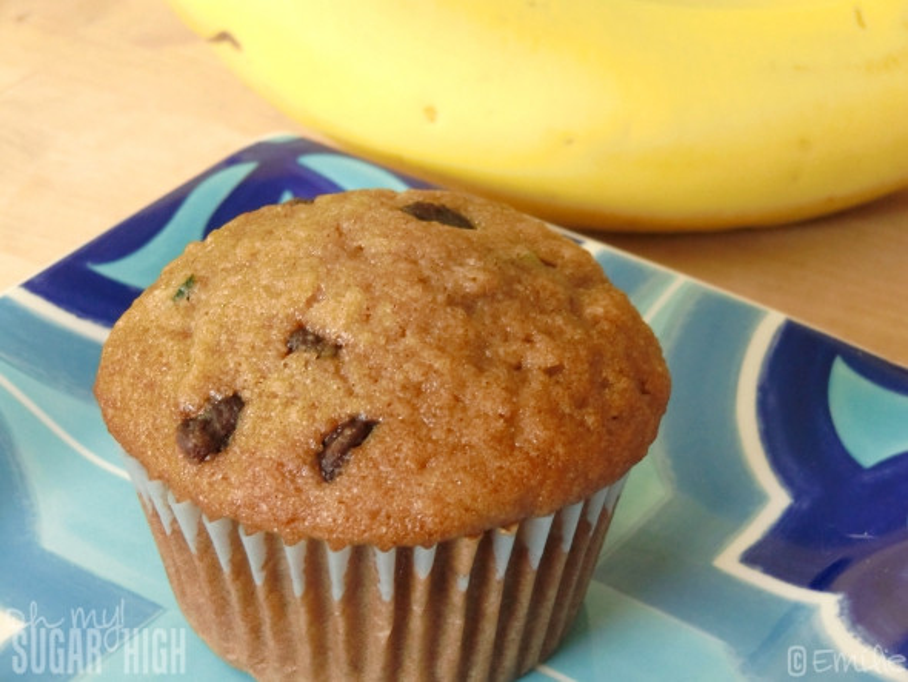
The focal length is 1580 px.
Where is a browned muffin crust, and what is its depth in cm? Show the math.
Location: (382, 370)
Opposite edges: (100, 374), (664, 370)
Size in pixels = sqrt((664 - 100)^2 + (374 - 370)^2) = 564 px
True size ≈ 6.9 cm
Distance = focal length * true size / size in pixels = 1580 * 6.9 / 564 = 19.3 cm
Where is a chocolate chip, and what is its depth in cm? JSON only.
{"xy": [437, 214], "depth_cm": 21.3}
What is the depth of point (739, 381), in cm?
24.6
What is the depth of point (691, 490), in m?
0.233
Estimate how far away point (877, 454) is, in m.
0.232
